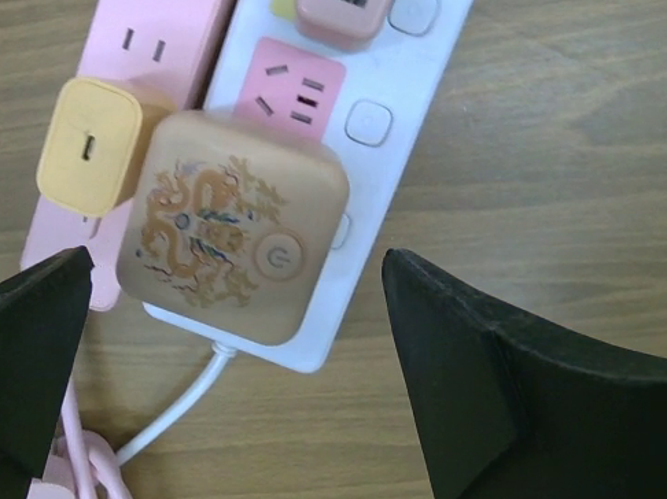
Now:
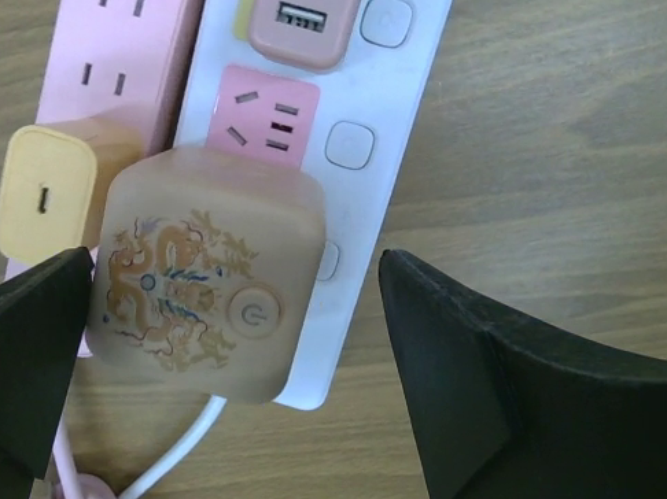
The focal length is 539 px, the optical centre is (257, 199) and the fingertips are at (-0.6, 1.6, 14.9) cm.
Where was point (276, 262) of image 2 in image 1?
[303, 210]
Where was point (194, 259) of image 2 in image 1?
[228, 202]
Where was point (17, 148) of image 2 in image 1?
[67, 97]
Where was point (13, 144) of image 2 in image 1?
[64, 93]
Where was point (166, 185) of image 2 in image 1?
[208, 132]
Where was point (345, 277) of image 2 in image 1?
[353, 248]
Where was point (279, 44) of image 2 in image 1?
[323, 14]
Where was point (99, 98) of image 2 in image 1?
[138, 62]
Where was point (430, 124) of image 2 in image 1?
[443, 112]
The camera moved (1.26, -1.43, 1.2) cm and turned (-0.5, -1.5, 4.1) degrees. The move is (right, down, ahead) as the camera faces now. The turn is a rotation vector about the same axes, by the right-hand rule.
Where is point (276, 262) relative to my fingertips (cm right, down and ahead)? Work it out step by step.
Same point in image 1: (303, 210)
Lens distortion: small
With the camera's turn undone = (303, 210) rotated by (0.5, 1.5, -4.1) degrees = (318, 201)
Shift in y = 201 - 262 = -61 px
Pixels from centre = 201 - 199 = 2 px
Depth = (focal length * move down - pixels from centre * move ahead) / shift = (539 * (-1.43) - 2 * 1.2) / (-61) = (-770.77 - 2.4) / (-61) = -773.17 / (-61) = 12.7 cm
Right of the camera = (x - centre x) * depth / focal length = (276 - 257) * 12.7 / 539 = 0.4 cm
Down from the camera = (y - centre y) * depth / focal length = (262 - 199) * 12.7 / 539 = 1.5 cm
Offset = (right, down, depth) - fingertips = (0.4, 1.5, 12.7) - (-0.6, 1.6, 14.9) = (1.0, -0.1, -2.2) cm
Would closing now pinch that exact spot? no
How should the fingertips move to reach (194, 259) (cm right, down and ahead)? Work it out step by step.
Same point in image 1: (228, 202)
Lens distortion: small
With the camera's turn undone = (228, 202) rotated by (0.5, 1.5, -4.1) degrees = (242, 199)
Shift in y = 199 - 259 = -60 px
Pixels from centre = 199 - 199 = 0 px
Depth = (focal length * move down - pixels from centre * move ahead) / shift = (539 * (-1.43) - 0 * 1.2) / (-60) = (-770.77 - 0) / (-60) = -770.77 / (-60) = 12.8 cm
Right of the camera = (x - centre x) * depth / focal length = (194 - 257) * 12.8 / 539 = -1.5 cm
Down from the camera = (y - centre y) * depth / focal length = (259 - 199) * 12.8 / 539 = 1.4 cm
Offset = (right, down, depth) - fingertips = (-1.5, 1.4, 12.8) - (-0.6, 1.6, 14.9) = (-0.9, -0.2, -2.1) cm
Would closing now pinch that exact spot? maybe
